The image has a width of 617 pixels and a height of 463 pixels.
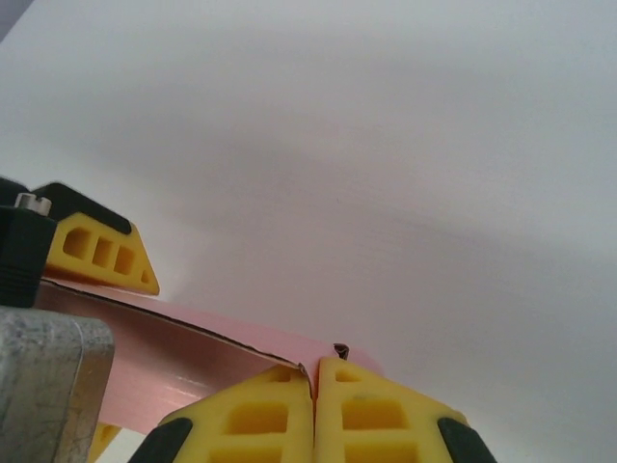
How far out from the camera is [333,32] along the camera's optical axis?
0.996 ft

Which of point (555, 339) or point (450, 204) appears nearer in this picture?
point (555, 339)

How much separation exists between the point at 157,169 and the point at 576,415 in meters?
0.31

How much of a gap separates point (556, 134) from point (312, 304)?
0.17m

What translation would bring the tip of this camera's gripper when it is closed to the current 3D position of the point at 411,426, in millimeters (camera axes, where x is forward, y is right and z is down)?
(-32, 16, -3)

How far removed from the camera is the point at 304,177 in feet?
0.84

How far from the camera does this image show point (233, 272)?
0.24m

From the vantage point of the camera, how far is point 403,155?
9.38 inches

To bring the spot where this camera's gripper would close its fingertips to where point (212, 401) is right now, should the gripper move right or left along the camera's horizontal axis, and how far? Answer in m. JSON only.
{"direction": "left", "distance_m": 0.019}

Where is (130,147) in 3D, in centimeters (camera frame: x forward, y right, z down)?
(33.1, -15.9, -7.4)

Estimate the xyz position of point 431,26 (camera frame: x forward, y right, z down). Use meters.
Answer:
(0.272, 0.088, -0.149)

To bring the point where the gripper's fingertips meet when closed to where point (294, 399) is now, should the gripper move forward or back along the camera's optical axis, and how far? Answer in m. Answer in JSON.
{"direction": "back", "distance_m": 0.023}

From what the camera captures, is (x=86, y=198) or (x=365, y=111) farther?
(x=365, y=111)

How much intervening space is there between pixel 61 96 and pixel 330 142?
0.33 m

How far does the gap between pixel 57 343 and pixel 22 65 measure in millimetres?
549

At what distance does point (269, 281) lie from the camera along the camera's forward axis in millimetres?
235

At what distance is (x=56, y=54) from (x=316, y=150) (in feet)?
1.28

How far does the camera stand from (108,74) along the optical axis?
38.9cm

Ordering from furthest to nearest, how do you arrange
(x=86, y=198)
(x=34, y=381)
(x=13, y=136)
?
1. (x=13, y=136)
2. (x=86, y=198)
3. (x=34, y=381)

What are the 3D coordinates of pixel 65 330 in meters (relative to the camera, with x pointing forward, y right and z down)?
(0.071, -0.047, 0.019)

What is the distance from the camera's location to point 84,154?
0.35 metres

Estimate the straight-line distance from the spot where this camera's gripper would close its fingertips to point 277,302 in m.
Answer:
0.14

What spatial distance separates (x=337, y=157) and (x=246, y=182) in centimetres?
6.9

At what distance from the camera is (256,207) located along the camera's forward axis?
0.26m

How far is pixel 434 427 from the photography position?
6.1 cm

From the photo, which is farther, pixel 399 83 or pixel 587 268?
pixel 399 83

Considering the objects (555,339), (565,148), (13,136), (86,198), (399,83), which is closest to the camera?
(86,198)
